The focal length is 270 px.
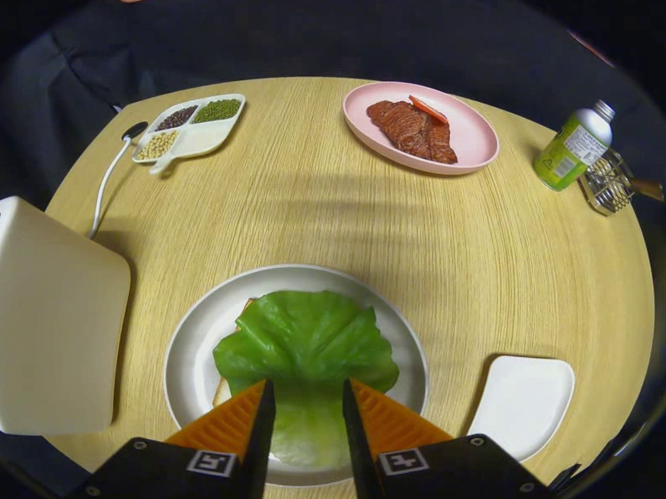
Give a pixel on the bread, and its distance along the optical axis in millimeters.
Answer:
[224,391], 179 millimeters

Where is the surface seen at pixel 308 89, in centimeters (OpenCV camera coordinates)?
(-3.5, -32.1, 40.0)

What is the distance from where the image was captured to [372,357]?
18.7 cm

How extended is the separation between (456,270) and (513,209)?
0.138 meters

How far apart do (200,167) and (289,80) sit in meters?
0.289

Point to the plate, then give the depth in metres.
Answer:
(190,364), 0.188 metres

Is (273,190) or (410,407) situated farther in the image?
(273,190)

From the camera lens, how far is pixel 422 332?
0.715 feet

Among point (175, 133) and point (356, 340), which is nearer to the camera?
point (356, 340)

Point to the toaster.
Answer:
[47,319]

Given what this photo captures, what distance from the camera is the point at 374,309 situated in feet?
0.670

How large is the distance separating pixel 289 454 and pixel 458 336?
18.3 cm

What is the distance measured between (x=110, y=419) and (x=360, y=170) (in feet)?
1.355

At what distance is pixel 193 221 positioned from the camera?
26.7 centimetres

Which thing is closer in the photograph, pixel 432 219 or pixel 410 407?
pixel 410 407

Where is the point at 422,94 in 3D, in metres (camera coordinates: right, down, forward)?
(0.154, -0.299, 0.369)

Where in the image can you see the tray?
(523, 415)

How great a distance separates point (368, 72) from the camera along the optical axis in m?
0.457

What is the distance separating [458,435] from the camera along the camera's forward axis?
0.172 meters

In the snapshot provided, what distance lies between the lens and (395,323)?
197 mm

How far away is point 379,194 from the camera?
0.285 m
